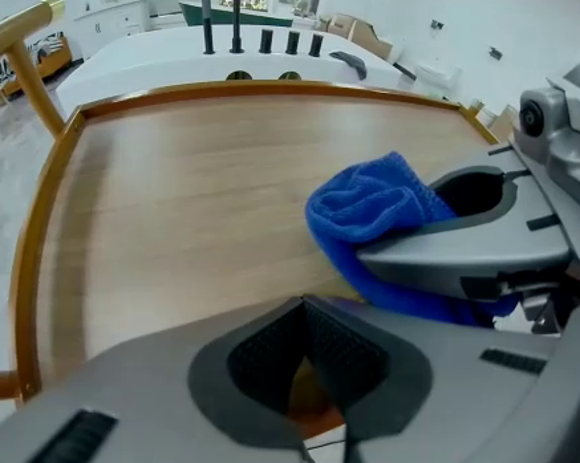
Assess if the spot at pixel (137, 313) is at a larger distance from the camera than the spot at pixel (357, 39).
No.
Which of the spot at pixel (181, 247) or the spot at pixel (421, 154) is the shorter distance from the camera?
When the spot at pixel (181, 247) and the spot at pixel (421, 154) are compared by distance to the camera, the closer is the spot at pixel (181, 247).
Could you figure out which of the spot at pixel (324, 202) and the spot at pixel (223, 202) is farther away?
Between the spot at pixel (223, 202) and the spot at pixel (324, 202), the one that lies farther from the camera is the spot at pixel (223, 202).
how far away is the spot at pixel (202, 280) from the spot at pixel (421, 154)
The estimated distance from the spot at pixel (202, 280) to the spot at pixel (421, 154) is 26.1 cm.
